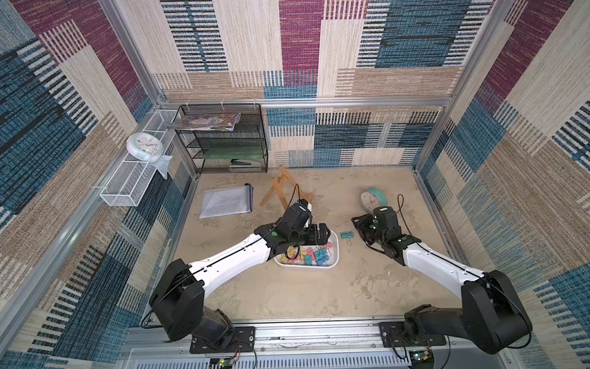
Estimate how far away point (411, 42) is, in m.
0.802
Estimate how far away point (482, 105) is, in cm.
82.5
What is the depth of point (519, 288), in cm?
70.7
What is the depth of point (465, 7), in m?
0.730
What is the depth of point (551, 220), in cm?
60.9
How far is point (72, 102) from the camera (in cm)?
59.2
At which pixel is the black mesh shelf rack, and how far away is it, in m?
(243, 149), 1.122 m
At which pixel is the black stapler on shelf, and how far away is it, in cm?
(236, 162), 112.8 cm
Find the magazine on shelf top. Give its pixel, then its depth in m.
(198, 121), 0.884 m
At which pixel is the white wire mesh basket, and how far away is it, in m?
(126, 186), 0.714 m
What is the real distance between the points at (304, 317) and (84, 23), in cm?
108.0
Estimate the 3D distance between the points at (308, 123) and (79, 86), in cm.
77.0
